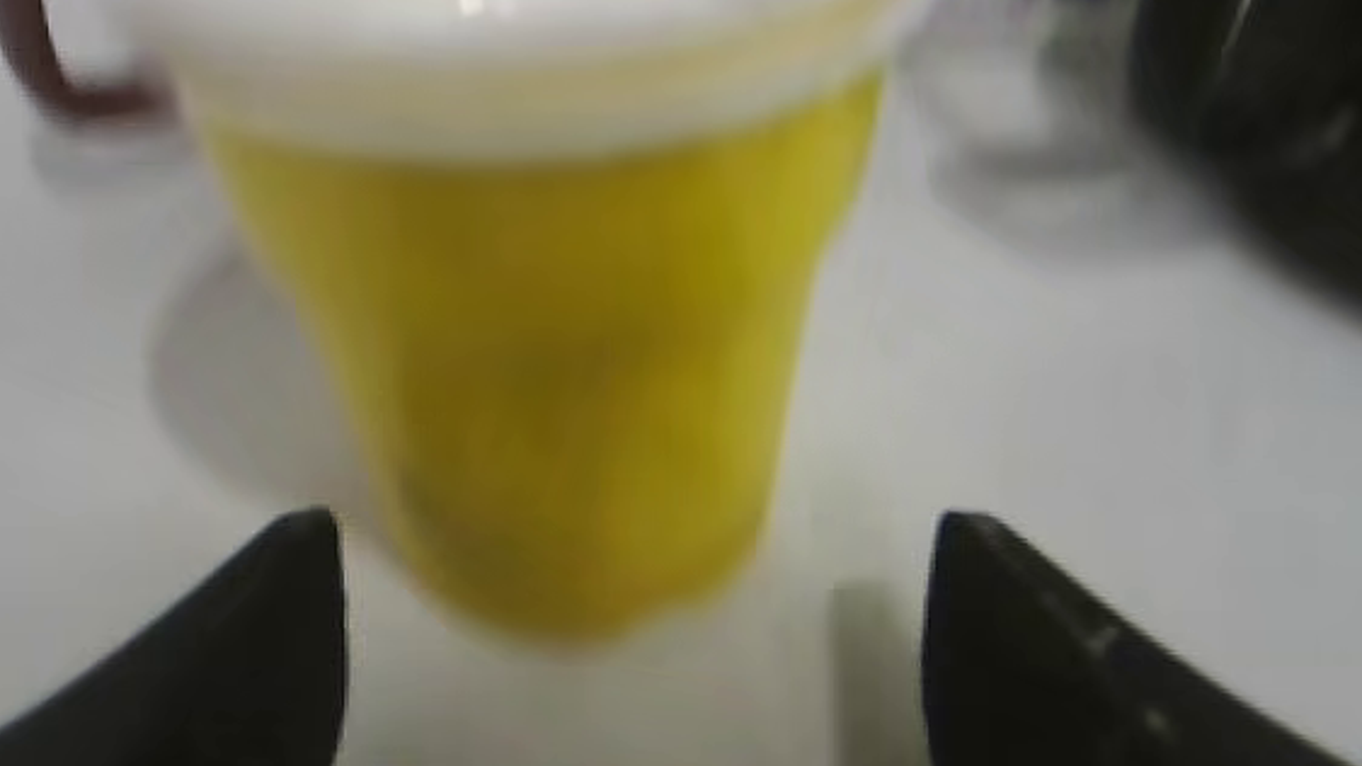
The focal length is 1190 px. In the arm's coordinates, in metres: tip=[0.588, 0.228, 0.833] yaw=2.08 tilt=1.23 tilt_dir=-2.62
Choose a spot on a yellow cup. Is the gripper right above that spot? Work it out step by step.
Yellow cup: at (553, 343)
Spot straight below the gripper: (628, 629)
Error right in the picture ≈ -0.006 m
Error up in the picture ≈ 0.001 m
Picture right, in the arm's axes = (cos(yaw), sin(yaw)) = (cos(2.08), sin(2.08)) = (-0.487, 0.873)
Picture up, in the arm's axes = (-sin(yaw), cos(yaw)) = (-0.873, -0.487)
Move = error right × picture right + error up × picture up = -0.006 × (-0.487, 0.873) + 0.001 × (-0.873, -0.487) = (0.002, -0.006) m
Target = tip + move = (0.588, 0.228) + (0.002, -0.006) = (0.590, 0.222) m
Distance to move = √(0.002² + (-0.006)²) = 0.006 m
Lined up (within 0.02 m)? 0.006 < 0.02, so yes
